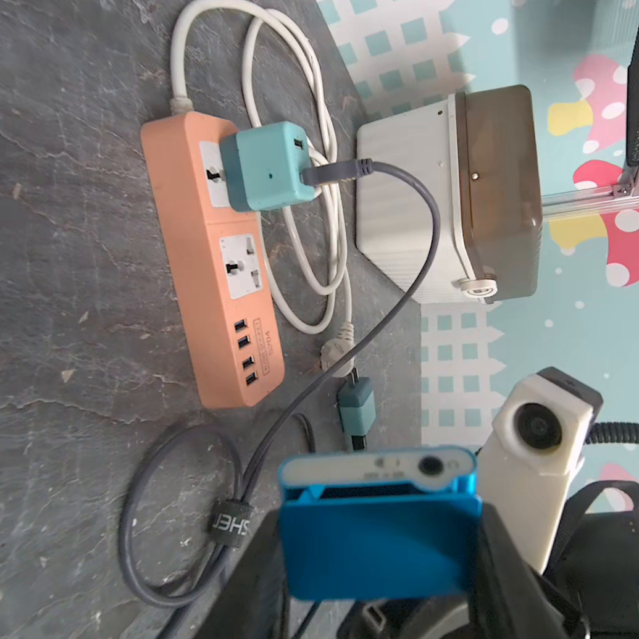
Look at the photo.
In reality, the orange power strip at (218, 258) is 0.056 metres wide.
In reality, the teal adapter at (263, 155) is 0.049 metres wide.
As the crow flies, the teal adapter at (263, 155) to the orange power strip at (218, 258) is 0.059 metres.
